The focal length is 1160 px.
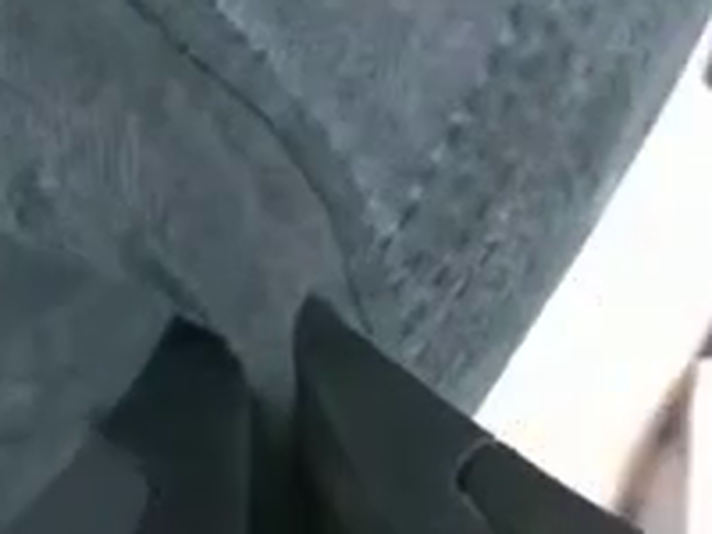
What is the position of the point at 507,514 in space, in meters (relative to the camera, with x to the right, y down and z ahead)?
(0.008, 0.014, 0.070)

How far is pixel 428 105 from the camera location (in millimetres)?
119

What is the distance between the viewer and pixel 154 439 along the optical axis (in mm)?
76

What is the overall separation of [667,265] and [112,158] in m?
0.146

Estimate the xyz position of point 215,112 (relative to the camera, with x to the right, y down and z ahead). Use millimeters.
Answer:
(-12, -13, 98)

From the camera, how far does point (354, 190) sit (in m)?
0.114

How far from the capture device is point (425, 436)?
0.260 ft

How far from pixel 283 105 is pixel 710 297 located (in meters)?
0.141

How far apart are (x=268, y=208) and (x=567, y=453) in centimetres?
14.9

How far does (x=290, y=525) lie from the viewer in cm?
9.1

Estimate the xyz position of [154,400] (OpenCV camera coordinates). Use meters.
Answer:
(-0.015, 0.010, 0.082)

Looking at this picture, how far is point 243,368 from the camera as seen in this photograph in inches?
3.50

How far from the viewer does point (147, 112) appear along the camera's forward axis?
97mm

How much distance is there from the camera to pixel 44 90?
0.097 m

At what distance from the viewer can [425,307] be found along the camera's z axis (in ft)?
0.417
